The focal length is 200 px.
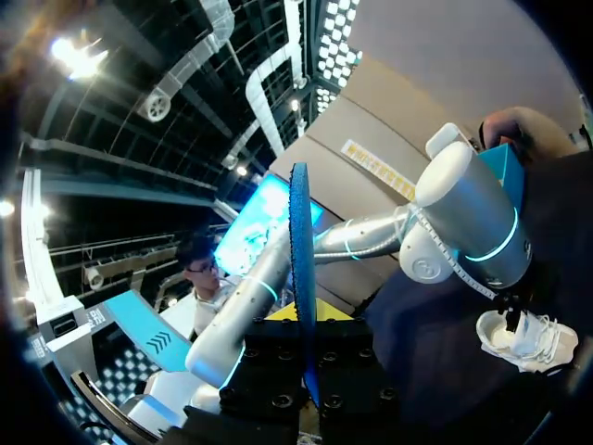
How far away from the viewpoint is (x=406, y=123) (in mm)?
1950

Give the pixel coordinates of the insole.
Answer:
[297, 251]

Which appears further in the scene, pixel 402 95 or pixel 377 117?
pixel 377 117

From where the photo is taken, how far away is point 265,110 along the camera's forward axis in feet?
21.89

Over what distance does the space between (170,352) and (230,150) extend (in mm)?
7497

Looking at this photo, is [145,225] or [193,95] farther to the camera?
[145,225]

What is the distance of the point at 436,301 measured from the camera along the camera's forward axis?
1.704ft

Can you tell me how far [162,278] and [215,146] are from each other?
669.1 cm

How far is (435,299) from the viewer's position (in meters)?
0.53

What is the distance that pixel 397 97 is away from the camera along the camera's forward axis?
5.565ft

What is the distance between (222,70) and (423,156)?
6473 millimetres

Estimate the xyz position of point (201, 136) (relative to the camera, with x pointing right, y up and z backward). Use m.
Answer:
(-4.317, 3.636, -6.302)

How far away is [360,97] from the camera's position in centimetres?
202.2

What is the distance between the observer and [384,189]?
7.091ft

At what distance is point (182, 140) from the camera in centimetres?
559.0

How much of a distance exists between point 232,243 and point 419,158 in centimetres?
246.1

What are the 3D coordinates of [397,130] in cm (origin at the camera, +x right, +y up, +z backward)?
(114.6, 127.1, -212.7)

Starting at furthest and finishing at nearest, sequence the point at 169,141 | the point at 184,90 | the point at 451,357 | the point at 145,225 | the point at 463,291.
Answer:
1. the point at 145,225
2. the point at 169,141
3. the point at 184,90
4. the point at 463,291
5. the point at 451,357
